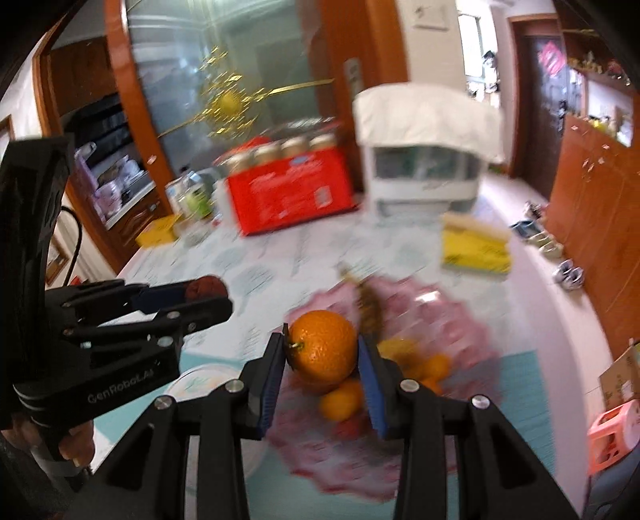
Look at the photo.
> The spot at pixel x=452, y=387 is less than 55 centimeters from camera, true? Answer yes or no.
Yes.
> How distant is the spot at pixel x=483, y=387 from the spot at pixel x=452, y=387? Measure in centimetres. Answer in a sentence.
I'd say 4.2 centimeters.
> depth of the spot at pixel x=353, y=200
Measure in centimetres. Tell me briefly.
About 57.0 centimeters from the camera.
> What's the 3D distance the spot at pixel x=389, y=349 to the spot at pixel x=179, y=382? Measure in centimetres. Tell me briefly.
About 33.0 centimeters.
